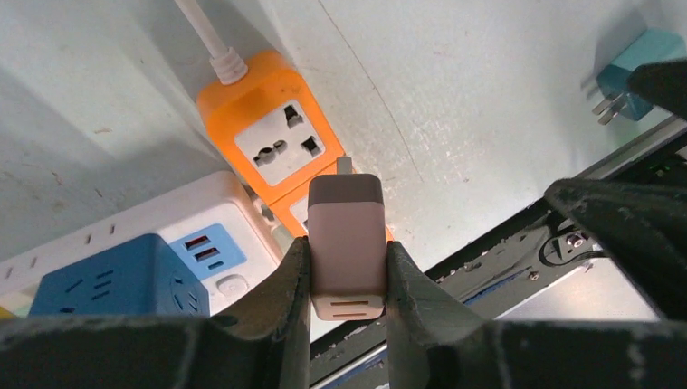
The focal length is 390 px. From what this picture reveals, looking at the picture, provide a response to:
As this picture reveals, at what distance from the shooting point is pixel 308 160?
196 millimetres

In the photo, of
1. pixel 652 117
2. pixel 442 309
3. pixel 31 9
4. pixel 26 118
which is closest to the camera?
pixel 442 309

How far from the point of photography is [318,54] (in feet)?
0.650

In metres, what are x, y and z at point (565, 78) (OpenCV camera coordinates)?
(0.149, -0.078, 0.255)

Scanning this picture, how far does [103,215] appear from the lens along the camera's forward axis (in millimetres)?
217

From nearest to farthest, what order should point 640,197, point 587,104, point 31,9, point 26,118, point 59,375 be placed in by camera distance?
point 59,375
point 640,197
point 31,9
point 26,118
point 587,104

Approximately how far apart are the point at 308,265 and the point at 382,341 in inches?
11.96

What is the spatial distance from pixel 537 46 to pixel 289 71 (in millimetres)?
160

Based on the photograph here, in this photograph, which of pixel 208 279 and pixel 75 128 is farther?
pixel 208 279

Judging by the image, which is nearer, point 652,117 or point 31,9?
point 31,9

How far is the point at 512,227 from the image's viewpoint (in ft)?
1.111

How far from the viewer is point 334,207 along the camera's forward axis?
13.3 centimetres

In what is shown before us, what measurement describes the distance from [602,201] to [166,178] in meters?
0.206

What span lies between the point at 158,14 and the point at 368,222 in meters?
0.128

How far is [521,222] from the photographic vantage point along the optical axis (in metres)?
0.338

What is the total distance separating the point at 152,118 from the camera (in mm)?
194

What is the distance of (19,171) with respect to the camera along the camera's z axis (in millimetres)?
190

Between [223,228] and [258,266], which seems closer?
[223,228]

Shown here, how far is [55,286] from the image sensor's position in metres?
0.184

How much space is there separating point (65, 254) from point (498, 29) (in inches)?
10.29

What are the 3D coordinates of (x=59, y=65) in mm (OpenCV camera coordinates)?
(-121, -55, 169)

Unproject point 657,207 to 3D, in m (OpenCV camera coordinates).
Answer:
(0.103, 0.004, 0.122)

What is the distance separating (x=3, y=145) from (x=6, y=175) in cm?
1.6
